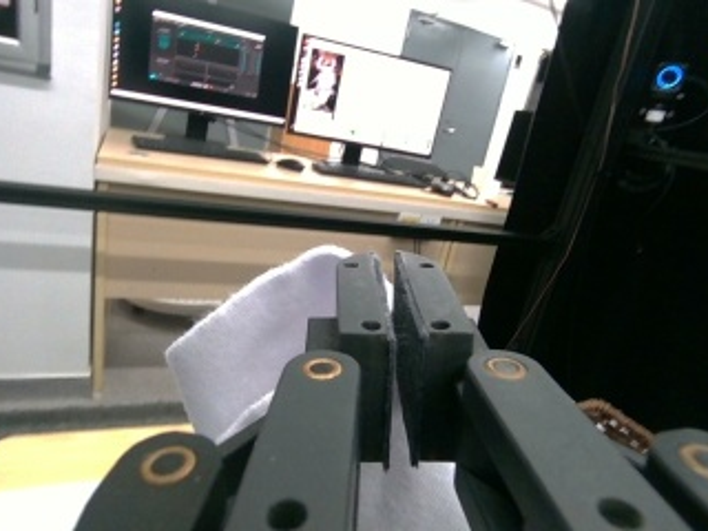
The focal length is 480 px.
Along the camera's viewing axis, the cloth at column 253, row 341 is 0.15 m out.
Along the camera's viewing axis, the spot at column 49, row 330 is 1.35 m out.
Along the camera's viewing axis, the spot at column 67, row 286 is 1.32 m out.
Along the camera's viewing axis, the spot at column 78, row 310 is 1.36 m out.
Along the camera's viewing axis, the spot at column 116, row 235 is 1.36 m out.
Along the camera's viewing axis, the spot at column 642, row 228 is 1.50 m out.
